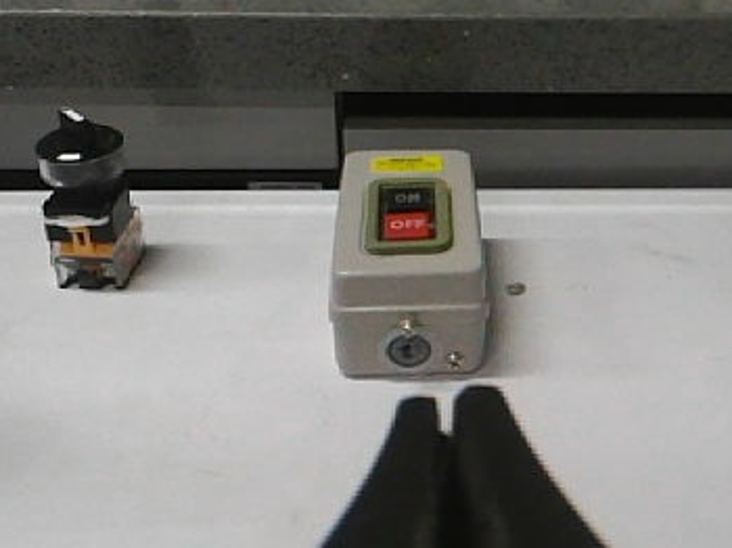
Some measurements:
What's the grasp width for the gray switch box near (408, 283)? That'd be about 0.056 metres.
